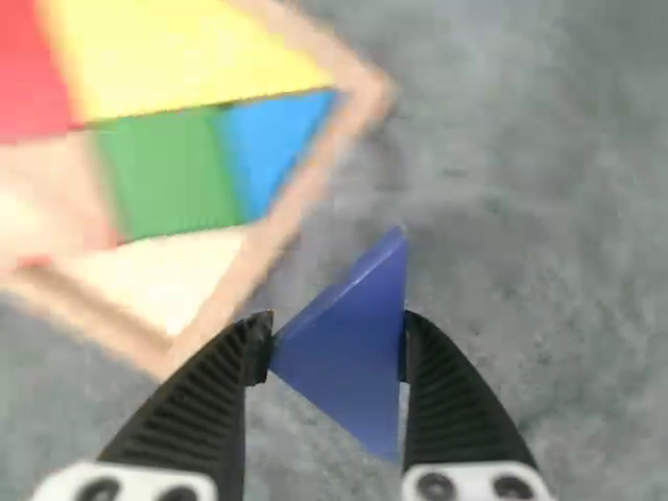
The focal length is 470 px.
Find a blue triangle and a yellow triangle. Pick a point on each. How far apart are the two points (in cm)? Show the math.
Blue triangle: at (265, 133), depth ≈ 13.6 cm
Yellow triangle: at (133, 56), depth ≈ 12.6 cm
Gap in the image plane ≈ 3.8 cm
Depth gap = 13.6 - 12.6 = 1.0 cm
Total distance = √(gap in the image plane² + depth gap²) = √(3.8² + 1.0²) = 3.9 cm
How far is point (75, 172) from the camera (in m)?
0.133
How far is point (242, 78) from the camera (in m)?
0.129
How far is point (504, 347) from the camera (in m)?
0.171
